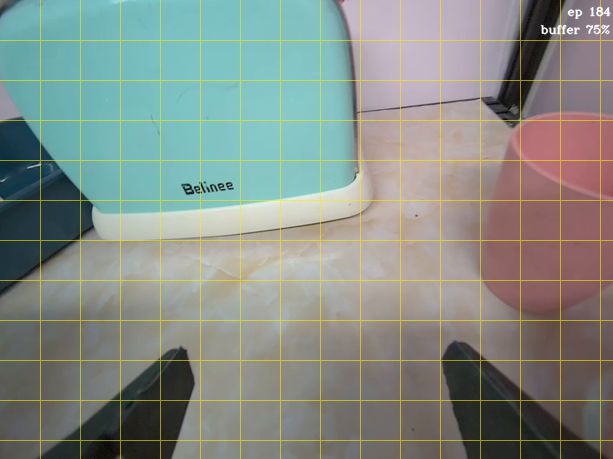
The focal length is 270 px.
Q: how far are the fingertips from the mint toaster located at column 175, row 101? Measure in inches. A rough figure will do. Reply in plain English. That's about 8 in.
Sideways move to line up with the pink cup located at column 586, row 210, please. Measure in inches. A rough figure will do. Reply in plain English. Should be 5 in right.
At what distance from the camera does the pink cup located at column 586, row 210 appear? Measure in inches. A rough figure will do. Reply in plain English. About 5 in.
